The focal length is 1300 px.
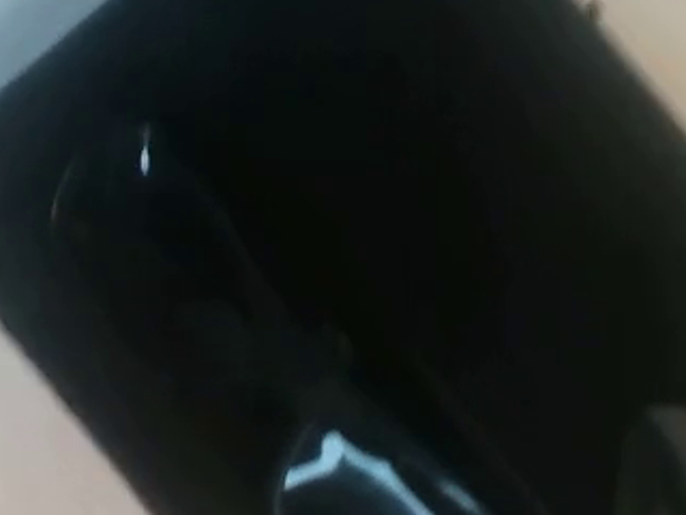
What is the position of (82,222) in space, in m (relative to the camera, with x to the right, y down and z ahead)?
(-0.058, -0.008, 0.286)

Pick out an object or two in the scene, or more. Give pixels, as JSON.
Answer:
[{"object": "case", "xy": [509, 159]}]

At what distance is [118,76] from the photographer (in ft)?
0.940

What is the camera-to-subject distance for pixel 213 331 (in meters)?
0.283

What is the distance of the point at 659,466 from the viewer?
0.109m

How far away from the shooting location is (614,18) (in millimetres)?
307

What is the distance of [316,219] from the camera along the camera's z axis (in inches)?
11.04

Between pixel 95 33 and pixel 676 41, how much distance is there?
0.433ft

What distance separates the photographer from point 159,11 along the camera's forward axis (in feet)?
0.937

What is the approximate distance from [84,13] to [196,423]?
10.6 centimetres

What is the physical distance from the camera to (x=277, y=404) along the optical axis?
11.09 inches

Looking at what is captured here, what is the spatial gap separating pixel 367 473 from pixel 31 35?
13.5 centimetres

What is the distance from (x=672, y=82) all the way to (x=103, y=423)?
5.91 inches

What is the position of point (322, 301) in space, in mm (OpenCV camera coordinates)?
(-4, 9, 281)

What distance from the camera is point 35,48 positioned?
0.315 metres
